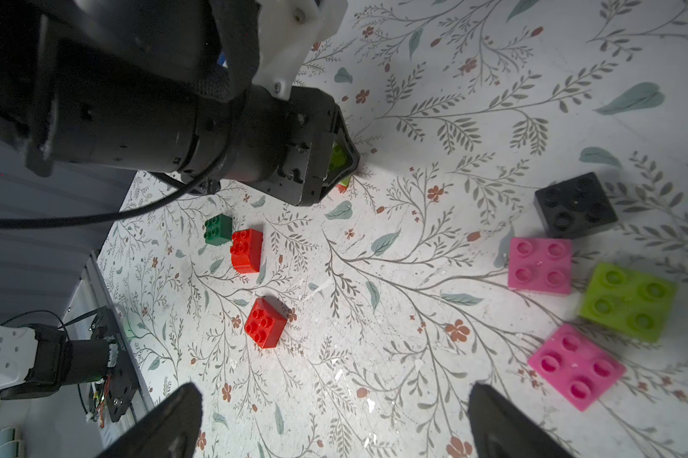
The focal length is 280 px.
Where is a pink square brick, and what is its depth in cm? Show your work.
Pixel: (571, 362)
Edge pixels: (555, 389), (595, 345)
Apparent size = √((595 - 555)² + (389 - 345)²) = 59 px
Physical size ≈ 3.1 cm
Depth = focal length · physical size / apparent size = 280 · 3.1 / 59 = 14.7 cm
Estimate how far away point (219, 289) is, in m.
0.371
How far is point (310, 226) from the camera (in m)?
0.308
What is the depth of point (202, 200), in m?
0.444
